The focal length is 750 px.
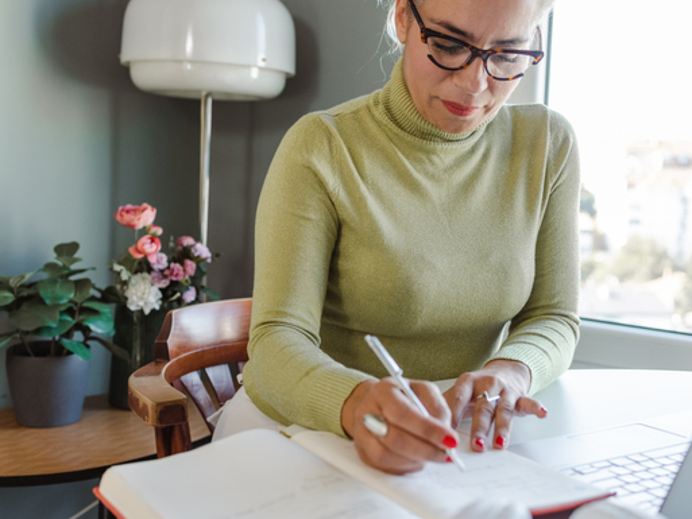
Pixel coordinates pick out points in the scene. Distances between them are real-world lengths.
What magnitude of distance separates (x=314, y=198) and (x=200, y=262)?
0.98 meters

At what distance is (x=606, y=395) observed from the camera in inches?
41.6

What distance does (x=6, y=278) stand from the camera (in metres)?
1.68

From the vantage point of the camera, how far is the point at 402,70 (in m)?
1.16

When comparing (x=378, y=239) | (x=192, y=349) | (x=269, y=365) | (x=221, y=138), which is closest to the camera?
(x=269, y=365)

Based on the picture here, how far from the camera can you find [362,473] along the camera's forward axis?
2.08 ft

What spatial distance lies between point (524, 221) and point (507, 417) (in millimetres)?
477

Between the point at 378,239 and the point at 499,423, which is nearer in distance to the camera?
the point at 499,423

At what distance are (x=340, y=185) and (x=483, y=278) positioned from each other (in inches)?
10.2

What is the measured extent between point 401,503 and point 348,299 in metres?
0.53

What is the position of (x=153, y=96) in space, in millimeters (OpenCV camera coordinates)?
(-588, -498, 2292)

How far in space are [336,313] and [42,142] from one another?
3.95 ft

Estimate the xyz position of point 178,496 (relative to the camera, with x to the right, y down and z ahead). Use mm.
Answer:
(-122, 173, 552)

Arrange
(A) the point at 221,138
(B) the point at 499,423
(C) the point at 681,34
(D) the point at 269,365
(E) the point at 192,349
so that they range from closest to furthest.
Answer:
(B) the point at 499,423, (D) the point at 269,365, (E) the point at 192,349, (C) the point at 681,34, (A) the point at 221,138

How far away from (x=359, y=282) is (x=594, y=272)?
994mm

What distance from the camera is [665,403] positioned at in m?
1.02

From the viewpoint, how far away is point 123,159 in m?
2.22

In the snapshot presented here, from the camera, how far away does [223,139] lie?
244 centimetres

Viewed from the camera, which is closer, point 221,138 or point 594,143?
point 594,143

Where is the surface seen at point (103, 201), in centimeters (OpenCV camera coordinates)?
(-70, -17, 217)

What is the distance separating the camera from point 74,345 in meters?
1.67

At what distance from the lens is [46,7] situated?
6.38ft

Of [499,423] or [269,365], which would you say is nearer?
[499,423]
